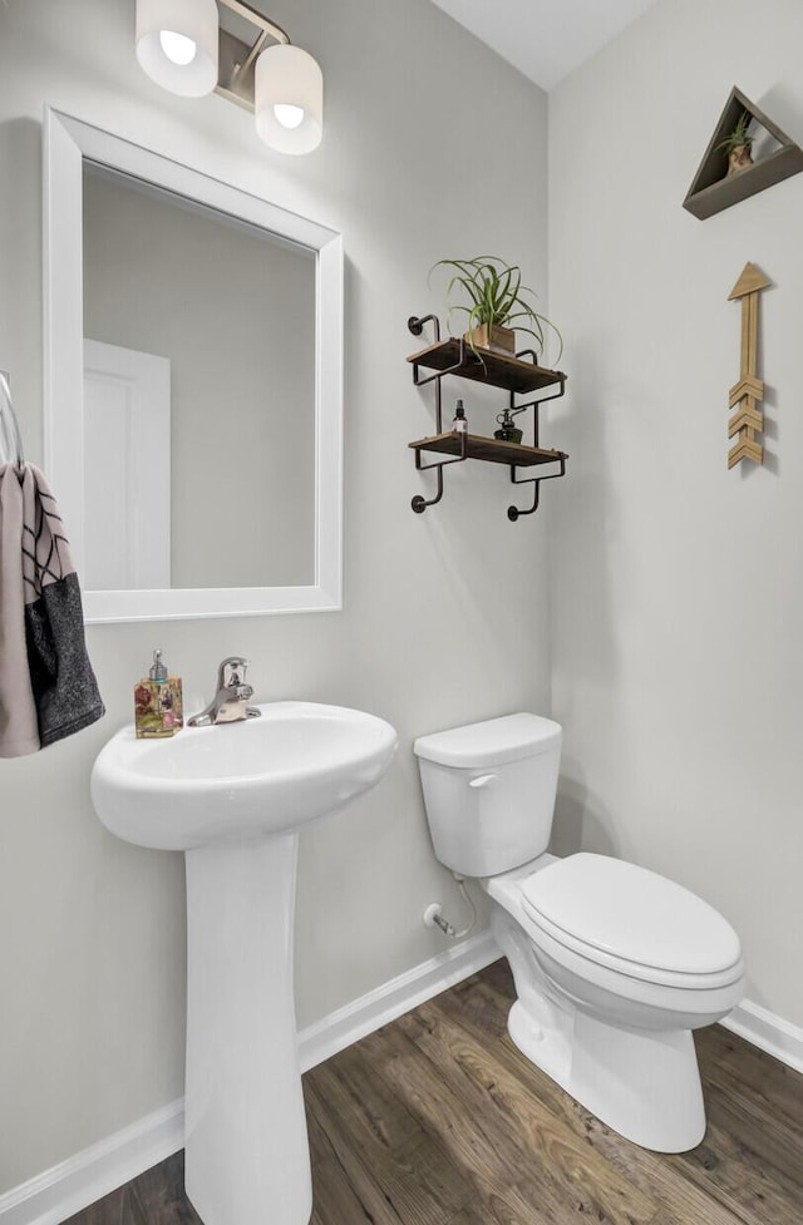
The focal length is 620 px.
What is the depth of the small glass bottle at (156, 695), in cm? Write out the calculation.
Edge pixels: (158, 651), (158, 738)
Real size ≈ 15.9 cm
Size in the image = 738 - 651 = 87 px
Distance from the camera = focal length · real size / size in the image = 620 · 15.9 / 87 = 113.3 cm
